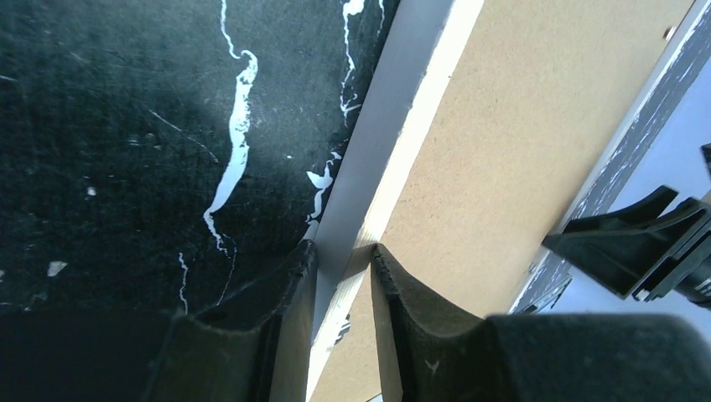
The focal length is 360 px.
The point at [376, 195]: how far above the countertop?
~18mm
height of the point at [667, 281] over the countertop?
~101mm
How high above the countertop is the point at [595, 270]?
~54mm
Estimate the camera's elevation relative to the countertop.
~95mm
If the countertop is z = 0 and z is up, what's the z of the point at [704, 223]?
~96mm
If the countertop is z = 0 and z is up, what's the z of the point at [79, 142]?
~0mm
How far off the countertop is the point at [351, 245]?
~16mm
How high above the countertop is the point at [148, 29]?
~0mm
